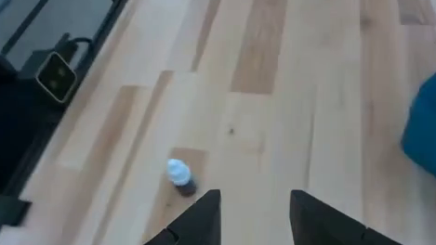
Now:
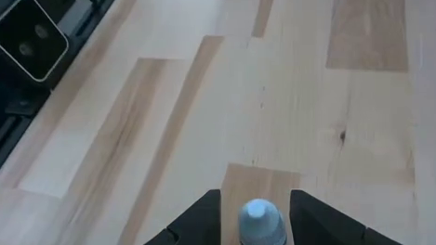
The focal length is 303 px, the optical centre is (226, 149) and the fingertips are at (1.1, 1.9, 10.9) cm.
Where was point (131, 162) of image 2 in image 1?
[119, 149]
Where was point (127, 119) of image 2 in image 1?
[116, 124]
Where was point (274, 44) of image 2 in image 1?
[202, 76]
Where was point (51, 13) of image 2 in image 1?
[66, 59]
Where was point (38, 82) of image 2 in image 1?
[61, 102]
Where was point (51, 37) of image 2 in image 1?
[66, 74]
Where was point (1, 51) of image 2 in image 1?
[41, 87]
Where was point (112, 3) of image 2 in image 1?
[103, 45]
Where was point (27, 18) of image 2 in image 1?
[54, 65]
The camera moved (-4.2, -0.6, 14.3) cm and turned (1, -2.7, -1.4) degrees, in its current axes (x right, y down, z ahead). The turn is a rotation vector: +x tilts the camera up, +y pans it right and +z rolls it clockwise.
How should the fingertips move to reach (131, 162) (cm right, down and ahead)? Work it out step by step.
Match in image 1: (119, 149)
Lens distortion: small, but the shift is too small to rely on once the turn is undone
Estimated depth ≈ 17.3 cm
Right of the camera = (x - centre x) * depth / focal length = (131 - 226) * 17.3 / 303 = -5.4 cm
Down from the camera = (y - centre y) * depth / focal length = (162 - 149) * 17.3 / 303 = 0.7 cm
Offset = (right, down, depth) - fingertips = (-5.4, 0.7, 17.3) - (1.1, 1.9, 10.9) = (-6.5, -1.2, 6.4) cm
If I closed now, would that point be between the fingertips? no
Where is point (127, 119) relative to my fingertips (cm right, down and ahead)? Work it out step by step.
Match in image 1: (116, 124)
Lens distortion: small
Corrected for the turn = (116, 124) rotated by (-1, 2.7, 1.4) degrees = (133, 127)
Disparity in y = 127 - 119 = 8 px, too small to triangulate
Estimated depth ≈ 19.1 cm
Right of the camera = (x - centre x) * depth / focal length = (127 - 226) * 19.1 / 303 = -6.2 cm
Down from the camera = (y - centre y) * depth / focal length = (119 - 149) * 19.1 / 303 = -1.9 cm
Offset = (right, down, depth) - fingertips = (-6.2, -1.9, 19.1) - (1.1, 1.9, 10.9) = (-7.3, -3.8, 8.2) cm
If I closed now, would that point be between the fingertips? no
